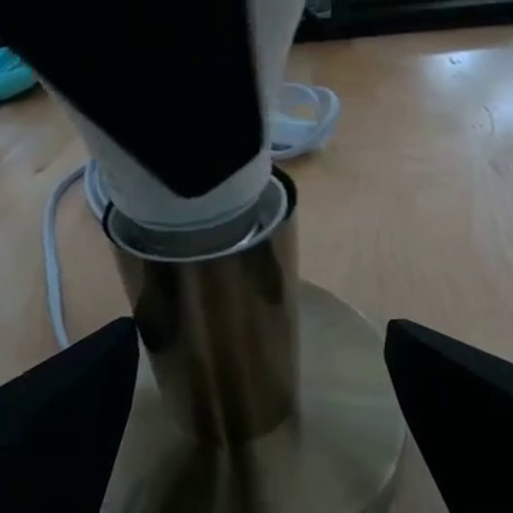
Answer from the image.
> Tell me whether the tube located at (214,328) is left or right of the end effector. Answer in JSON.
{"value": "left"}
